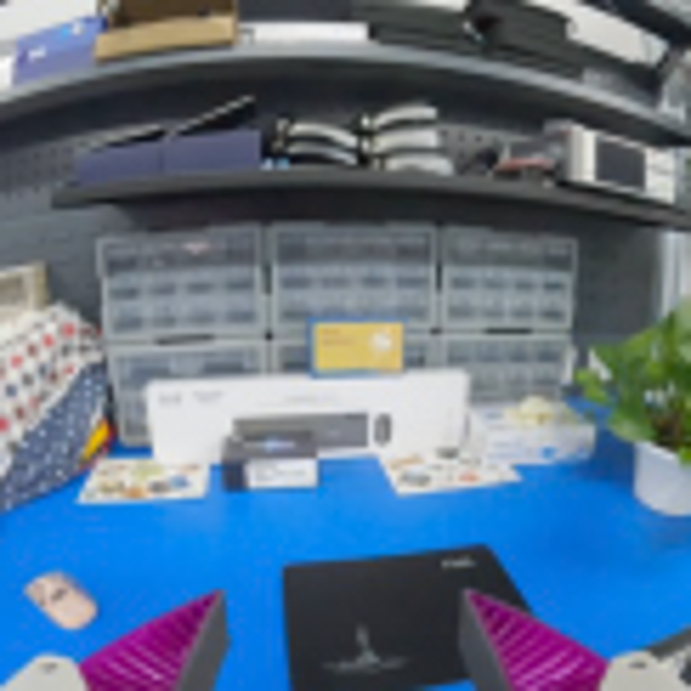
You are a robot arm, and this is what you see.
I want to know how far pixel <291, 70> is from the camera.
0.779 m.

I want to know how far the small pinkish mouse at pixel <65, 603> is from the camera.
0.422 m.

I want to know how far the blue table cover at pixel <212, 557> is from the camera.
0.552 m.

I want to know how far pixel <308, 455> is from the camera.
0.730 m.

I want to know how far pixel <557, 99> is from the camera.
0.789 m.

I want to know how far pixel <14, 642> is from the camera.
0.360 m.

